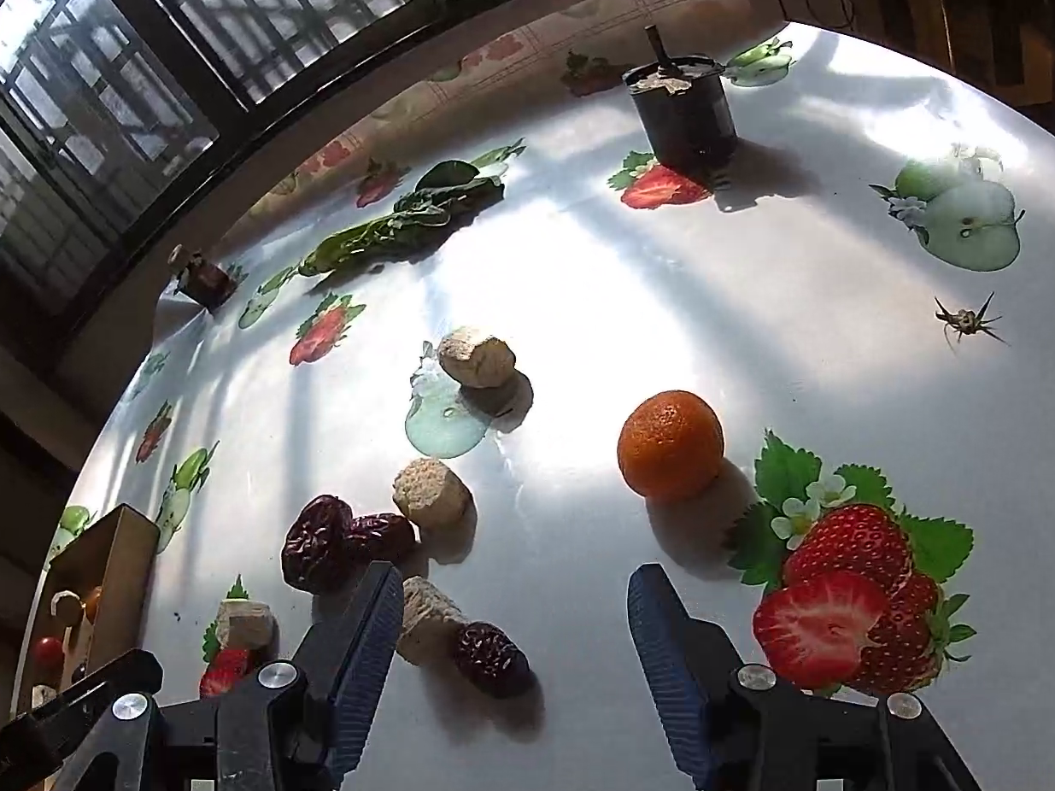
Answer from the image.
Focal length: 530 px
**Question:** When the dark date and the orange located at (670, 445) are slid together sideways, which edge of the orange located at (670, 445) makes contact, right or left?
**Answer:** left

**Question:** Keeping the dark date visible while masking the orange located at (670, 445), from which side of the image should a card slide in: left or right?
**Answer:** right

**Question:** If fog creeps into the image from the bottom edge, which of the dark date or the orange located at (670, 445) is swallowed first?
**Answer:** the dark date

